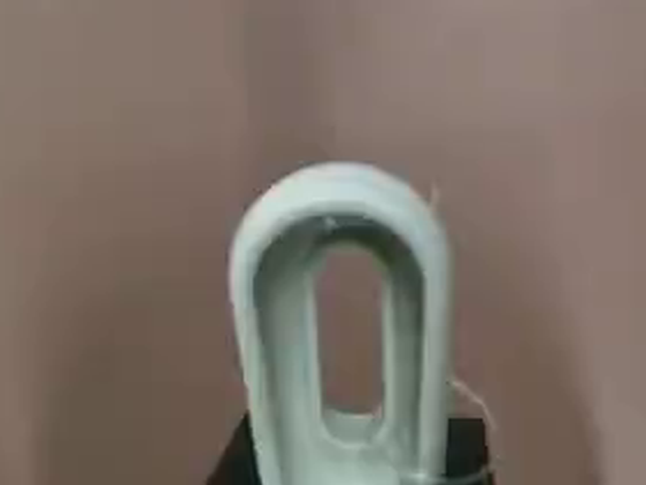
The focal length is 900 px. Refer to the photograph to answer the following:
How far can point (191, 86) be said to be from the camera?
0.38 meters

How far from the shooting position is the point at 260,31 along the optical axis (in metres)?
0.38

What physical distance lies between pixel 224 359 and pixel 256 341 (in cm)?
26.8

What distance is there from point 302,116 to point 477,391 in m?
0.14

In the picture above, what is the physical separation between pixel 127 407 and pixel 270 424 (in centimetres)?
27.7

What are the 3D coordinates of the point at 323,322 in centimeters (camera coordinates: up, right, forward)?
(-3.2, 0.1, 36.2)

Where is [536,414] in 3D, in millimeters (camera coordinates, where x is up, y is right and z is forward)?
(-73, 91, 377)

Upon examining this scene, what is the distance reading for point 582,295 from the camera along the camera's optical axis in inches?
14.58

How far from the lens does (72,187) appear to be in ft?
1.29

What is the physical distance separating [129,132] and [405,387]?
0.914 feet

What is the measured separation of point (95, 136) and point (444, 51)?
0.15m

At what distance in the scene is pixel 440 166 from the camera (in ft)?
1.23

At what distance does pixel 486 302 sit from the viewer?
1.233 feet

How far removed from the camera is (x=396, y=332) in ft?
0.44

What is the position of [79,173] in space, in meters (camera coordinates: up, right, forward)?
(0.030, -0.103, 0.393)

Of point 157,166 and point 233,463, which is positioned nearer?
point 233,463

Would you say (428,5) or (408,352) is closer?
(408,352)

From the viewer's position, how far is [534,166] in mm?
369

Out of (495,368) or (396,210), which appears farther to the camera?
(495,368)

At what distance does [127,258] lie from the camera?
1.292ft

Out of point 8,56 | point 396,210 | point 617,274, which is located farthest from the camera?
point 8,56

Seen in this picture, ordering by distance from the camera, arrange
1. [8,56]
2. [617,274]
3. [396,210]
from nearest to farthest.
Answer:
[396,210]
[617,274]
[8,56]

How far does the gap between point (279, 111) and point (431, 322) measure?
26.5 cm
